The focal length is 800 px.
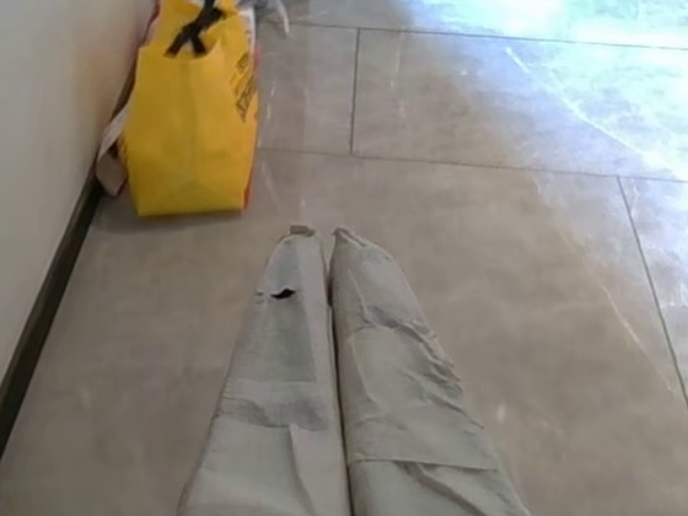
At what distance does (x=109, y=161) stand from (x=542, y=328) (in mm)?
650

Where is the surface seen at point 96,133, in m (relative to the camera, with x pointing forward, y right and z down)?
(1.170, -0.373, -0.186)

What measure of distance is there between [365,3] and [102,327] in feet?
3.231

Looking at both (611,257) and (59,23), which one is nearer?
(59,23)

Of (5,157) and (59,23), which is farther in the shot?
(59,23)

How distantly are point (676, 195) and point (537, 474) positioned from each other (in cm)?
58.7

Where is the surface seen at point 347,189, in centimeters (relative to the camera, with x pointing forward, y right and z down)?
(123.3, -0.1, -10.2)

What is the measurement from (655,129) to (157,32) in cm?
83.8

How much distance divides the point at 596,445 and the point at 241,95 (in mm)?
651

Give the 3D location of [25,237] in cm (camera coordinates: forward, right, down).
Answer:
(91.3, -38.1, -2.4)

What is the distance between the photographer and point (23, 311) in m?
0.914

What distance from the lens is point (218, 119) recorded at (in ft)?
3.442

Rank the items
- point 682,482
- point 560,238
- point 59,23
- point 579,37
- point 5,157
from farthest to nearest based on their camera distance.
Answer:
point 579,37 → point 560,238 → point 59,23 → point 682,482 → point 5,157

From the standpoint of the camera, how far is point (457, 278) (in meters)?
1.113

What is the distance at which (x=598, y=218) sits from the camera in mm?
1231

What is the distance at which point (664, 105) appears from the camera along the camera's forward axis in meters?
1.478

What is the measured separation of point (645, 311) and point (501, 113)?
0.467 meters

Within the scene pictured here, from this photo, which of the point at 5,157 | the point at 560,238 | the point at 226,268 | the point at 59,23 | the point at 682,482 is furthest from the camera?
the point at 560,238

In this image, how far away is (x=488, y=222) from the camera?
120.1 cm

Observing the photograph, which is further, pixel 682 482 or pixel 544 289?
pixel 544 289

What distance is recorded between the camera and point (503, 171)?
1.299 meters

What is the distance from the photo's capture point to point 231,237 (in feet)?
3.717

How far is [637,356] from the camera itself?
103.7cm
